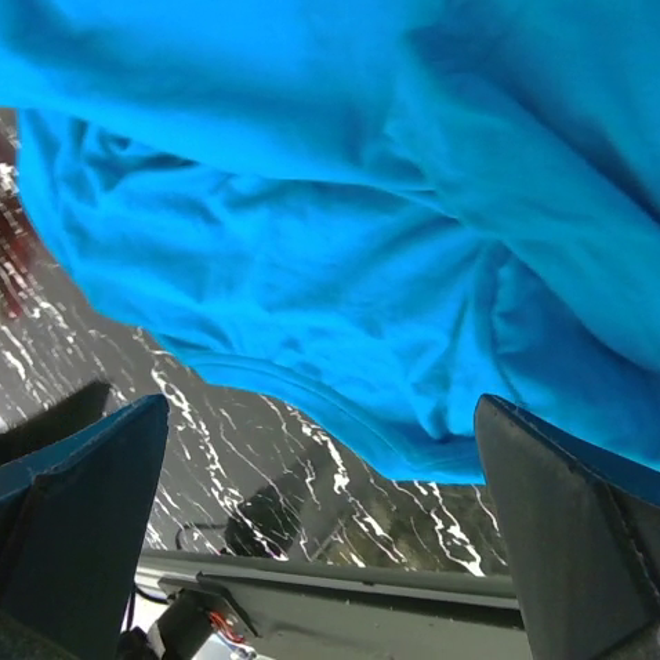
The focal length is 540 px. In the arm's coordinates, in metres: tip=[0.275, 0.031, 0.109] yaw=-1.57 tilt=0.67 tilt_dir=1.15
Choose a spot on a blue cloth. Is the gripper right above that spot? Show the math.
Blue cloth: at (380, 210)
Going straight down, the gripper lands at: (457, 274)
Error right in the image ≈ -0.037 m
Error up in the image ≈ 0.016 m
Image right, in the arm's axes = (cos(yaw), sin(yaw)) = (cos(-1.57), sin(-1.57)) = (0.001, -1.000)
Image up, in the arm's axes = (-sin(yaw), cos(yaw)) = (1.000, 0.001)
Move = error right × image right + error up × image up = -0.037 × (0.001, -1.000) + 0.016 × (1.000, 0.001) = (0.016, 0.037) m
New position = tip + move = (0.275, 0.031) + (0.016, 0.037) = (0.291, 0.068) m
Distance to move = √(0.016² + 0.037²) = 0.040 m
Lined up (within 0.02 m)? 0.040 ≥ 0.02, so no
